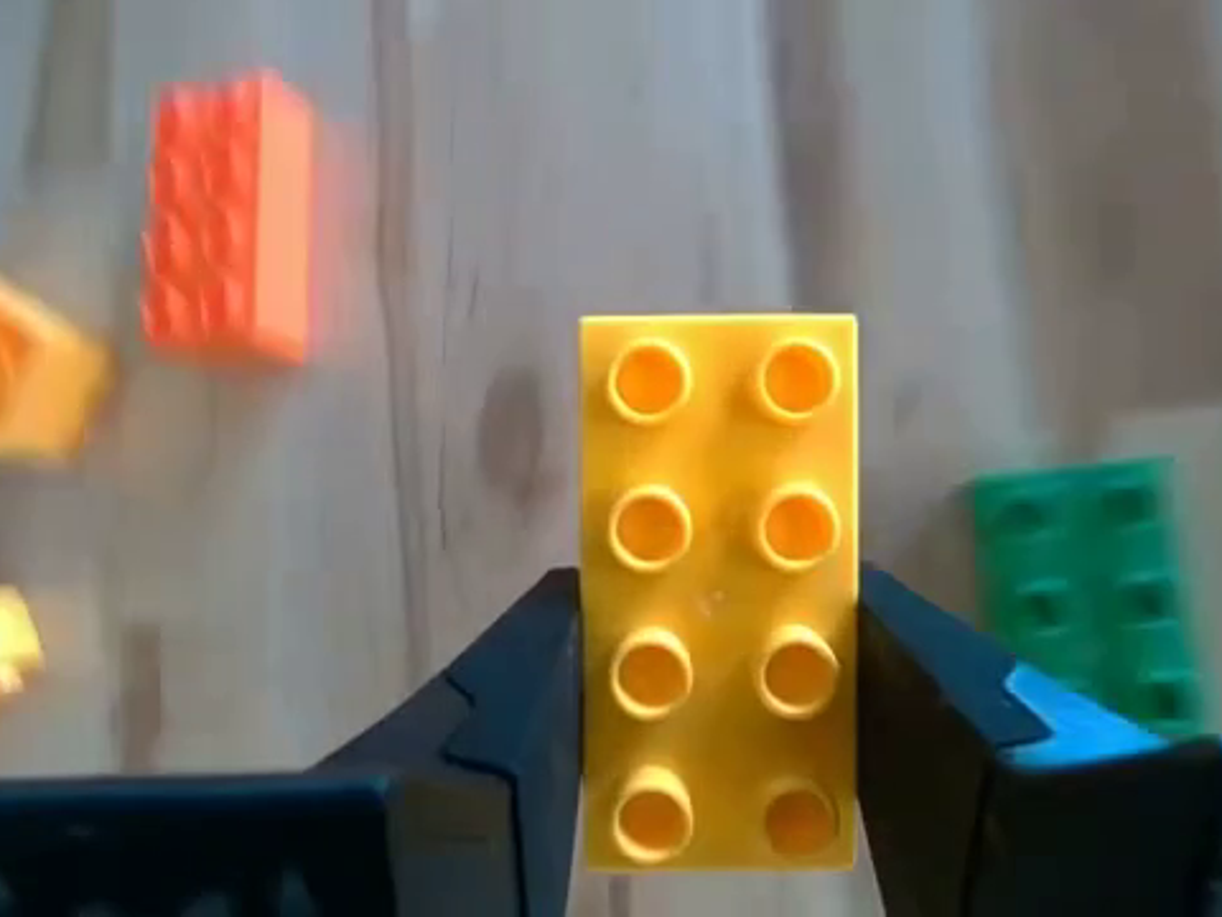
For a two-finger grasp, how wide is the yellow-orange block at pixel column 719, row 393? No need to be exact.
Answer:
3 cm
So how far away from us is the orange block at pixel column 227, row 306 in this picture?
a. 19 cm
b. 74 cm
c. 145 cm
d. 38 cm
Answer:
a
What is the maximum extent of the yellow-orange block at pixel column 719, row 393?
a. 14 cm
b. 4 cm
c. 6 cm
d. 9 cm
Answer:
c
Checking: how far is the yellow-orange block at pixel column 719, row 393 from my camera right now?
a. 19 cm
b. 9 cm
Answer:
b
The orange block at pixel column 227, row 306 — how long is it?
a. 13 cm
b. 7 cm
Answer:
b
